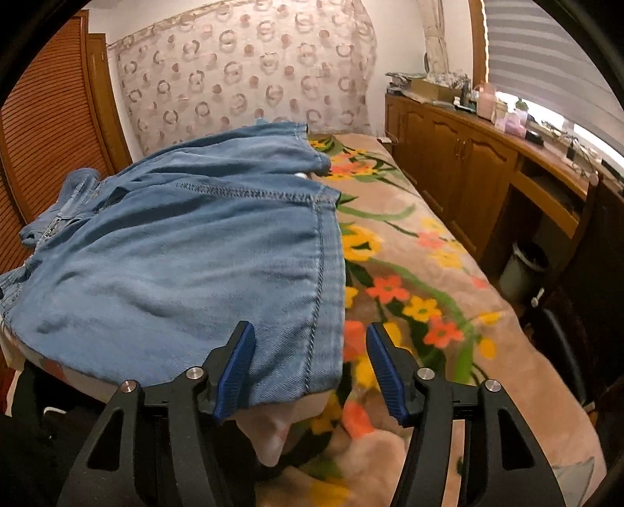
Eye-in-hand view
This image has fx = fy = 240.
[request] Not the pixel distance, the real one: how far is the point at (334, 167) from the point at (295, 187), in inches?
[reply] Approx. 29.6 inches
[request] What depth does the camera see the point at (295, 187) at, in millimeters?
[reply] Approx. 241 millimeters
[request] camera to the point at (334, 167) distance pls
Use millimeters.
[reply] Approx. 911 millimeters
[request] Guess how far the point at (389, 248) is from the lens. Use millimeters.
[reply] Approx. 540 millimeters
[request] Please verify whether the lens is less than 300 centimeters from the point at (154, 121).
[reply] Yes
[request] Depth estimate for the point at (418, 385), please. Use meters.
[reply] Approx. 0.068 meters
